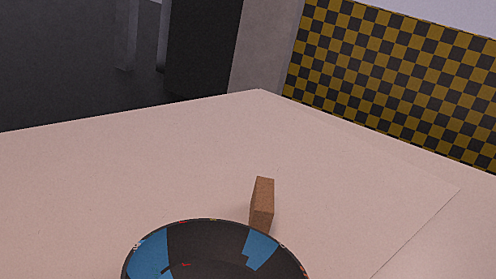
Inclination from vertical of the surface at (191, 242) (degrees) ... 34°
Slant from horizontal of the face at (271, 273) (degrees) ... 54°
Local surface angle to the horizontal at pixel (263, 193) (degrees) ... 0°
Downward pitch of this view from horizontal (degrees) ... 25°
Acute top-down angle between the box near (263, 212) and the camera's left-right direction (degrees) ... 87°
